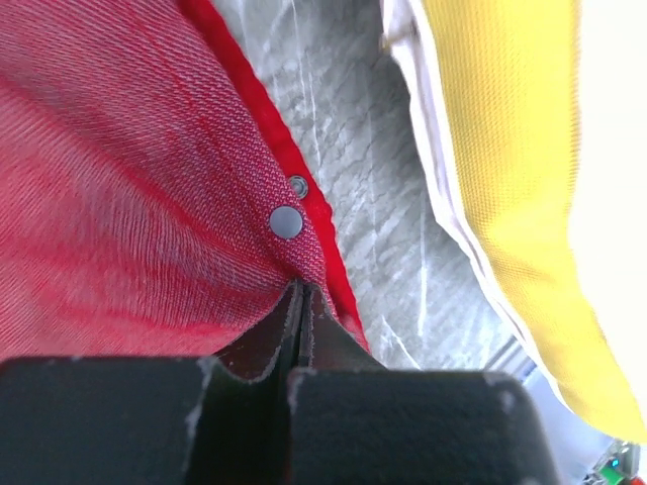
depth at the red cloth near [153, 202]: 154 millimeters
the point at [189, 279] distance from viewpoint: 159 millimeters
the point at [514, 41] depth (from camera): 106 millimeters
